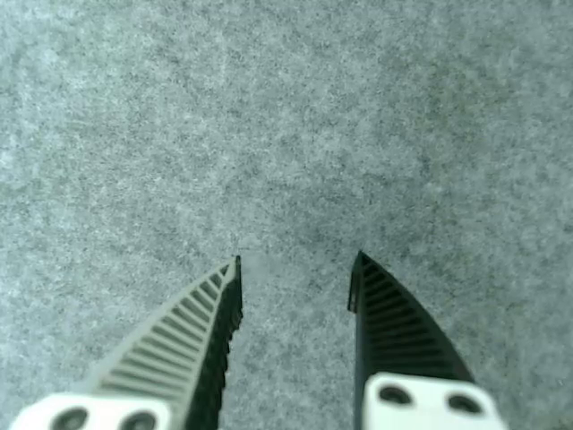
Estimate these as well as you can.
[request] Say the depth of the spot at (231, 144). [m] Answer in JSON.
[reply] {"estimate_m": 0.174}
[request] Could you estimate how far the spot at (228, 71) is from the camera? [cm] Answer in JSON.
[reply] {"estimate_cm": 17.3}
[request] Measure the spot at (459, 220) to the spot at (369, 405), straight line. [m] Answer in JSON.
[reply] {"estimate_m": 0.140}
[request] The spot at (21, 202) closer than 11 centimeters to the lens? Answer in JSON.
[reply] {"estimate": false}
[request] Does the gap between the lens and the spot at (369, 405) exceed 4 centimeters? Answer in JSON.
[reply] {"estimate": true}
